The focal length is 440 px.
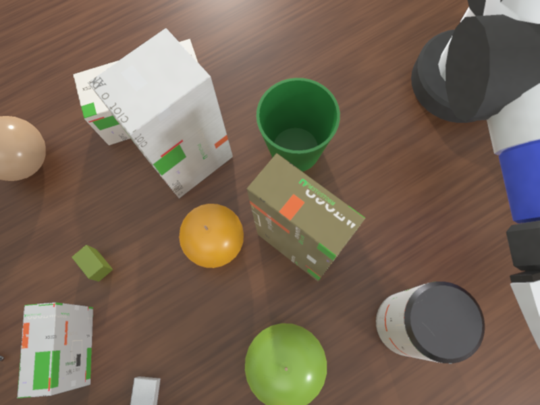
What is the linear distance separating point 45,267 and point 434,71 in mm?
509

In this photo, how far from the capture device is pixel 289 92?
0.480 meters

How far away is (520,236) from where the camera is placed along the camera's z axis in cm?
34.2

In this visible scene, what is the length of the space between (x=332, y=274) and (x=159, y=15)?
0.414m

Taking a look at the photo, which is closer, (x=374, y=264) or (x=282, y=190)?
(x=282, y=190)

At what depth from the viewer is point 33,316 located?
407mm

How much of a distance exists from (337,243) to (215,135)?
19.6 cm

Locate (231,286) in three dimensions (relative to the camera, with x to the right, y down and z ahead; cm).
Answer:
(-4.3, 9.4, 49.4)

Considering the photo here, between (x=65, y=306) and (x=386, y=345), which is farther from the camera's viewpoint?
(x=386, y=345)

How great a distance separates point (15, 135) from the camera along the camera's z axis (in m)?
0.481

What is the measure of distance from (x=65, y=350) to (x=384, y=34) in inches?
20.74

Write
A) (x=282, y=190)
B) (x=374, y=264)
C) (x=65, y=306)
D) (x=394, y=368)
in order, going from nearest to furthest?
(x=282, y=190) < (x=65, y=306) < (x=394, y=368) < (x=374, y=264)

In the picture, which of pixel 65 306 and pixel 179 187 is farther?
pixel 179 187

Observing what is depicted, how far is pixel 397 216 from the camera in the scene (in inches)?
20.15

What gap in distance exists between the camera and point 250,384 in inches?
16.38

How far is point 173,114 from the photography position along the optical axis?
37.4cm

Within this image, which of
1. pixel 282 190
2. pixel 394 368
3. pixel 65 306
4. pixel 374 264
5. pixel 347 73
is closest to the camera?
pixel 282 190

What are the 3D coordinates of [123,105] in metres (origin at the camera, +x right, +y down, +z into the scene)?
(-0.121, -0.080, 0.362)

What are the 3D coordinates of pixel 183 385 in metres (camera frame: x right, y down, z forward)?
(-0.092, 0.193, 0.466)

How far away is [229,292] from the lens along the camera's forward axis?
49.2 cm

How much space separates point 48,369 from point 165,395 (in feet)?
0.408

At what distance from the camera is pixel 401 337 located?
1.254 feet

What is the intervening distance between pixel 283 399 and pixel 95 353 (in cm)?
21.6
